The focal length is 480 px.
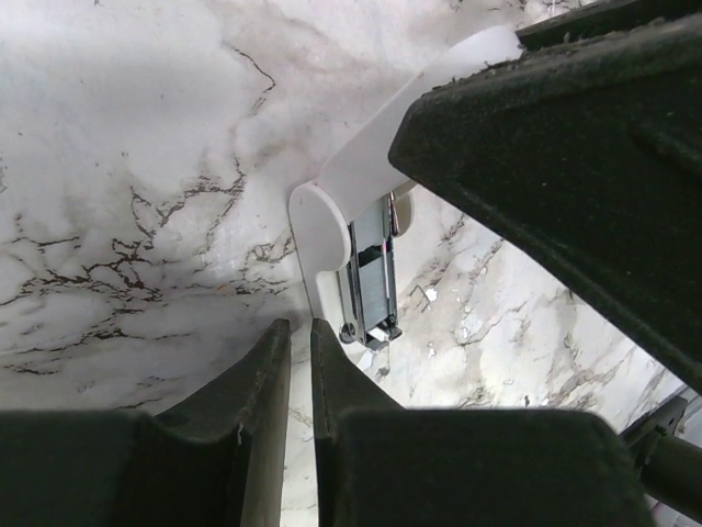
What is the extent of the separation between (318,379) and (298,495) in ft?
0.346

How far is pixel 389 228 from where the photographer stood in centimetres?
13.5

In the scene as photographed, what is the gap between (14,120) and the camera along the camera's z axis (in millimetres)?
92

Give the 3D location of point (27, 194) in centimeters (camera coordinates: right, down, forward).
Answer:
(-6.9, -1.5, 9.7)

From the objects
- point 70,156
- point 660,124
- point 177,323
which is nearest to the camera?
point 660,124

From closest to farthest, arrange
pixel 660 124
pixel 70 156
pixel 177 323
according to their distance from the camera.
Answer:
pixel 660 124 → pixel 70 156 → pixel 177 323

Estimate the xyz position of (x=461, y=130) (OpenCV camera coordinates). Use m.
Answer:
(0.017, -0.021, 0.076)

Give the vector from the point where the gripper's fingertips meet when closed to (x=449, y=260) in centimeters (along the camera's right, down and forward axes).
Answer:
(5.6, -2.2, 5.2)

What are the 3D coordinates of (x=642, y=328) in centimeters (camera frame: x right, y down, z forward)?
(4.3, 1.0, 7.2)

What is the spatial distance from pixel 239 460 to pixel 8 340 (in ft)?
0.255

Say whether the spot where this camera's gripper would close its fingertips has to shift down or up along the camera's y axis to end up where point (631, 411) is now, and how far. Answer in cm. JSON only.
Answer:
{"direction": "down", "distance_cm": 11.1}

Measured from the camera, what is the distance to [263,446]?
0.258ft

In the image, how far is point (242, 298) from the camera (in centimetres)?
13.9

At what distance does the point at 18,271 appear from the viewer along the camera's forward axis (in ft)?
0.325

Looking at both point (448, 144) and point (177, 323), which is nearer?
point (448, 144)

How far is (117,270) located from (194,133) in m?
0.039

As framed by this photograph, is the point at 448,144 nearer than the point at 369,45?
Yes

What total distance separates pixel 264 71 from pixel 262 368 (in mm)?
77

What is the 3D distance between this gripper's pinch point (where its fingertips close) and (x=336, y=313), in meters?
0.013

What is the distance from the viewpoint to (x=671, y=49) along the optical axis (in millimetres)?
58

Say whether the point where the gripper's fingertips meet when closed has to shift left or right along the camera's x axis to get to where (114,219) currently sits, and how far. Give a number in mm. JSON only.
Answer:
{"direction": "left", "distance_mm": 40}

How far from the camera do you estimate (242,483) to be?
0.059 meters

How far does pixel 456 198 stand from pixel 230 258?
0.073 m

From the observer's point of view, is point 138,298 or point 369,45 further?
point 369,45

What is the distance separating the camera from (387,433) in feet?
0.109

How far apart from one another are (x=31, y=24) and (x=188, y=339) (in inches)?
3.21

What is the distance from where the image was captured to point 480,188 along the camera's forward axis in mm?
79
